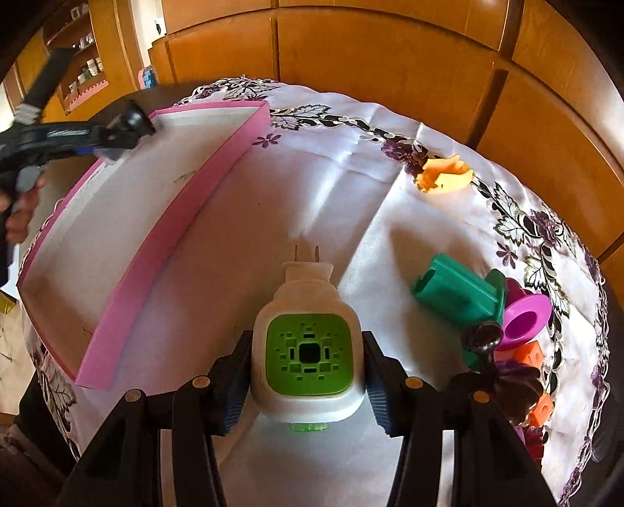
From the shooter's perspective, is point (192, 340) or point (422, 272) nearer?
point (192, 340)

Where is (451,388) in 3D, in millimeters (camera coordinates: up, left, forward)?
(-68, -85, 110)

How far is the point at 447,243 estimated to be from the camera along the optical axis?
0.168 meters

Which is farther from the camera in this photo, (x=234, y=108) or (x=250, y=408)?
(x=234, y=108)

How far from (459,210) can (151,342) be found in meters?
0.268

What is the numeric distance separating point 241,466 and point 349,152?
0.263 m

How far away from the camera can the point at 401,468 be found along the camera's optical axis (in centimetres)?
4.2

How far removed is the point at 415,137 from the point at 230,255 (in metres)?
0.255

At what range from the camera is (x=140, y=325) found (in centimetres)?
12.8

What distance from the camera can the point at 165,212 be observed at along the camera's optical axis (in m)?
0.135

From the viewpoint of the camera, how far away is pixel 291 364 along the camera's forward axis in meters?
0.086

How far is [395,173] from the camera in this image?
20.1 cm

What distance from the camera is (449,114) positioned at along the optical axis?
0.264 m

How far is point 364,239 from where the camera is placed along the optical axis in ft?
0.539

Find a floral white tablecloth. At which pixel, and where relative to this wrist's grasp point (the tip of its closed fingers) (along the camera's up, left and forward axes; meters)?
[332,176], offset (0.119, -0.021, 0.065)

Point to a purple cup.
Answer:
(527,316)

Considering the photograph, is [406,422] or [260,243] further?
[260,243]

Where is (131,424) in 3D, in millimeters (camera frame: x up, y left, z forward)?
(-48, 55, 48)

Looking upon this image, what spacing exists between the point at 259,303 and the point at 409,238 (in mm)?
118
